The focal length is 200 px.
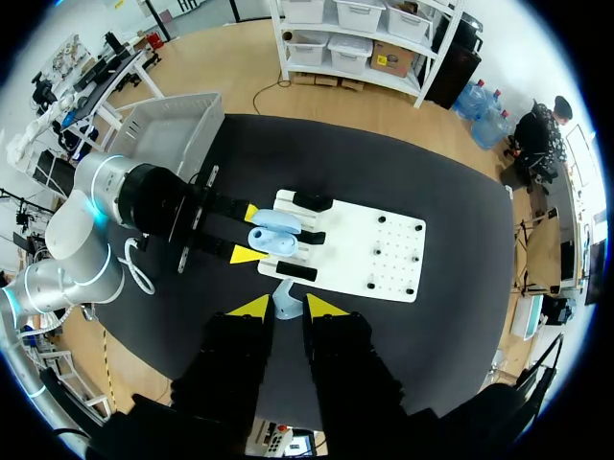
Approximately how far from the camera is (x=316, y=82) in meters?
1.366

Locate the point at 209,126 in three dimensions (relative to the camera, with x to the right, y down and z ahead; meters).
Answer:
(-0.189, -0.214, 0.384)

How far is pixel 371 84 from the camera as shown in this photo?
1343mm

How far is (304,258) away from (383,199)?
0.187m

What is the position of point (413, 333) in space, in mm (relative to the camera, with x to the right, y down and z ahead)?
(226, 212, 298)

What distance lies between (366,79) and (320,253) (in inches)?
59.72

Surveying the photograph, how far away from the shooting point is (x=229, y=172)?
0.402 meters

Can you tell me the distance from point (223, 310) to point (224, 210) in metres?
0.225

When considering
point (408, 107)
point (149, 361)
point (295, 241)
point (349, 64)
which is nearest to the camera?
point (295, 241)

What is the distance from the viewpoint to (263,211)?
0.194 meters

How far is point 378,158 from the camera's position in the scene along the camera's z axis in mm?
384

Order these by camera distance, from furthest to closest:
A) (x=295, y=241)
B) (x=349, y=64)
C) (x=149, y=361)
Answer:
(x=349, y=64) > (x=149, y=361) > (x=295, y=241)

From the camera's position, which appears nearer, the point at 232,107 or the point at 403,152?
the point at 403,152

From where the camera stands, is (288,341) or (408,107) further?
(408,107)

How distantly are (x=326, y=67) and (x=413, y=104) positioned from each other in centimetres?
77.9

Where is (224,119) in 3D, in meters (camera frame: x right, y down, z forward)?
(-0.176, -0.263, 0.440)

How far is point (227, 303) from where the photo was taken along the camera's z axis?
1.119ft

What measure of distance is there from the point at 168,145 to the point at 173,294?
387 mm

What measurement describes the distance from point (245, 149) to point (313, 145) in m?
0.147

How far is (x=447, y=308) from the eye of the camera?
30.0 centimetres

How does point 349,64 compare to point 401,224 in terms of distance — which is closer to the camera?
point 401,224

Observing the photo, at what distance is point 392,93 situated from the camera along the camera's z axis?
4.295 feet

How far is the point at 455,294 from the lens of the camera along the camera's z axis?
0.998 feet
